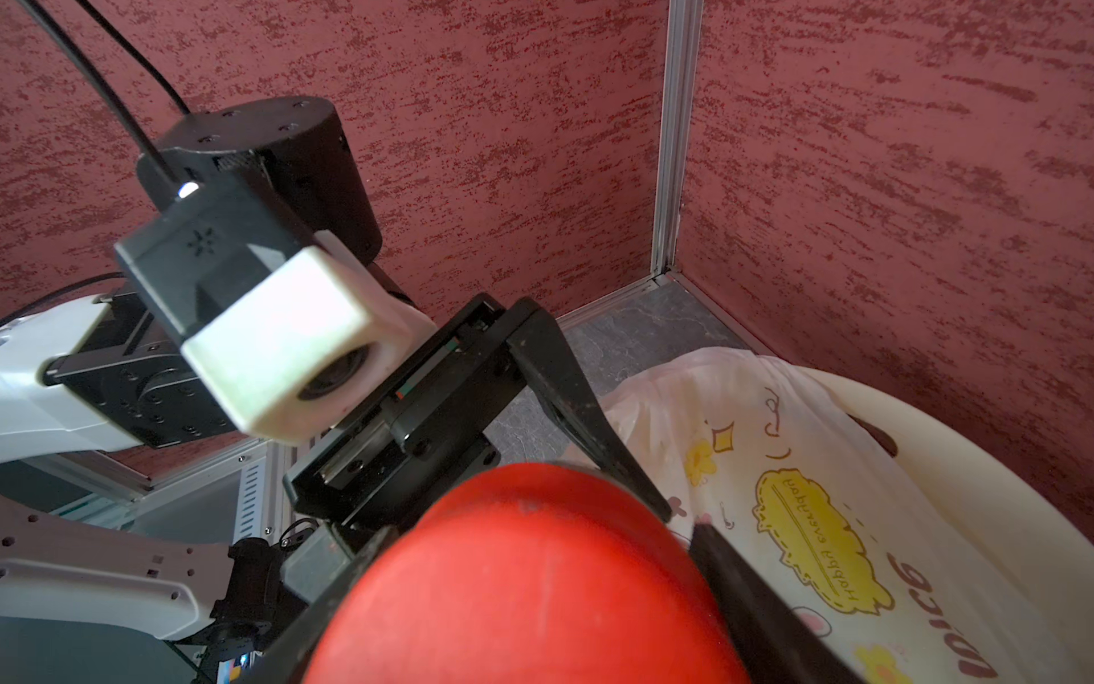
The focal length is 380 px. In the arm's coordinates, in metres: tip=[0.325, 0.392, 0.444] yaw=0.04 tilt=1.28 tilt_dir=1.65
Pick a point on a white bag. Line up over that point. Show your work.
White bag: pixel (758, 459)
Spot straight below the gripper: (543, 553)
Error right in the picture: about 0.138 m
Error up in the picture: about 0.115 m
Picture right, in the arm's axes = (cos(yaw), sin(yaw)) = (cos(0.04), sin(0.04)) = (0.999, 0.040)
Picture up, in the arm's axes = (-sin(yaw), cos(yaw)) = (-0.040, 0.999)
Move = error right * picture right + error up * picture up = 0.138 * (0.999, 0.040) + 0.115 * (-0.040, 0.999) = (0.133, 0.120) m
Target = tip + move = (0.325, 0.392) + (0.133, 0.120) = (0.458, 0.512) m
Distance to move = sqrt(0.133^2 + 0.120^2) = 0.179 m
Already lined up (within 0.02 m)? 0.179 >= 0.02, so no
